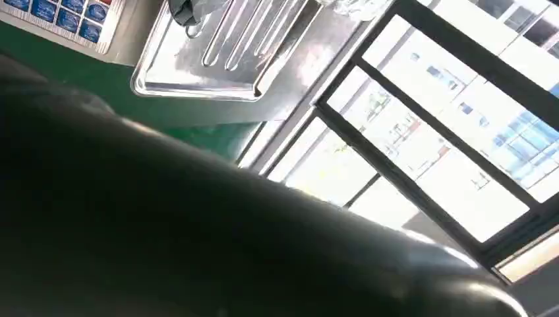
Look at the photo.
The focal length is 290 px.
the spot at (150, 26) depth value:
29.8 cm
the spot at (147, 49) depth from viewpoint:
30.9 cm
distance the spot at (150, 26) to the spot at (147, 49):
2.5 cm
